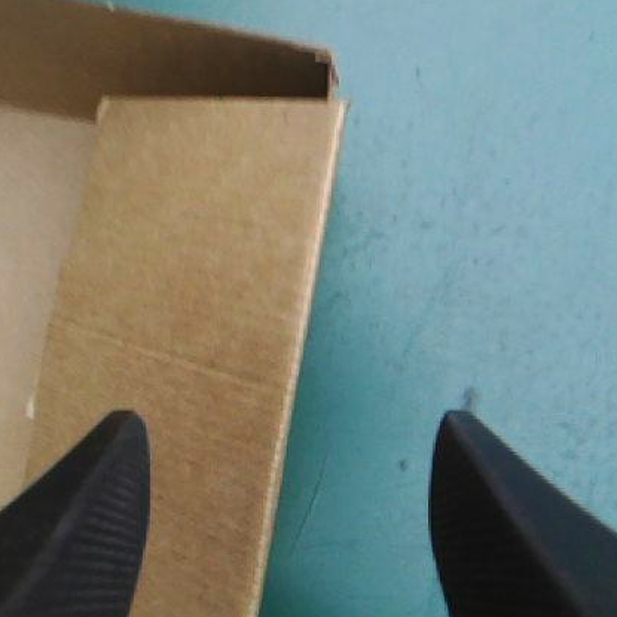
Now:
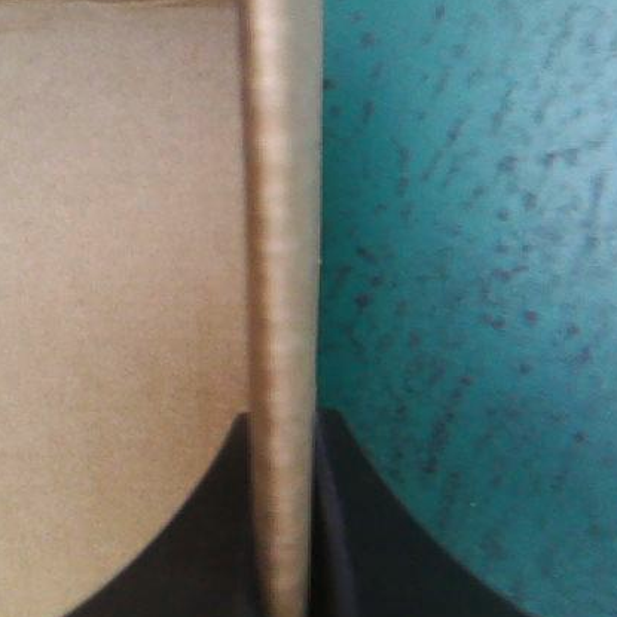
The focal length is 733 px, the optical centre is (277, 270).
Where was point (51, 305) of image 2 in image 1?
out of view
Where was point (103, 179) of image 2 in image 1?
out of view
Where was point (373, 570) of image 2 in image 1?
on the gripper
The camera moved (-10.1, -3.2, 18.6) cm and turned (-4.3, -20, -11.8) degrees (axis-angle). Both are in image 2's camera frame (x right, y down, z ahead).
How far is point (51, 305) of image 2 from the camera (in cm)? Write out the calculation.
Match in image 1: out of view, so can't triangulate
Estimated depth ≈ 17.3 cm
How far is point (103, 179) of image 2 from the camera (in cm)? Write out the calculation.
Match in image 1: out of view, so can't triangulate
Estimated depth ≈ 16.6 cm
